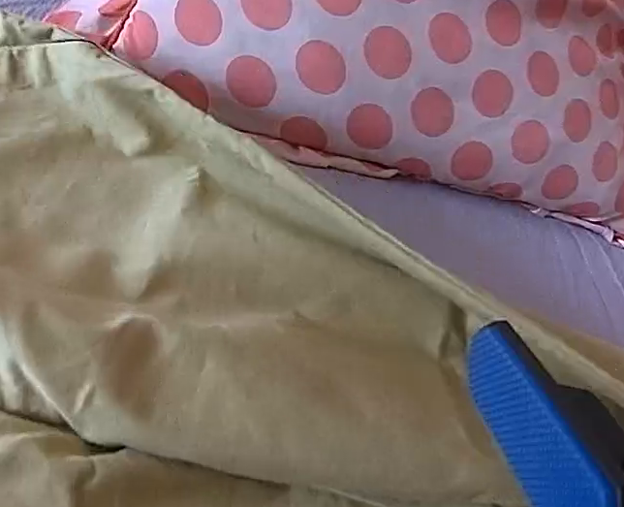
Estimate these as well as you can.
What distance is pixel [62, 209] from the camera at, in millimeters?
The z-distance from the camera to pixel [62, 209] is 247 mm.
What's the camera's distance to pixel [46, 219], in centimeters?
The camera sees pixel [46, 219] at a depth of 23.8 cm.
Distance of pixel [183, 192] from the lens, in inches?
In camera coordinates, pixel [183, 192] has a depth of 10.9 in.
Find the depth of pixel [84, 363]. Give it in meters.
The distance between the lens and pixel [84, 363] is 0.181 m.
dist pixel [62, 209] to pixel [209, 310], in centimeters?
Taking depth into account, pixel [62, 209] and pixel [209, 310] are 8.2 cm apart.
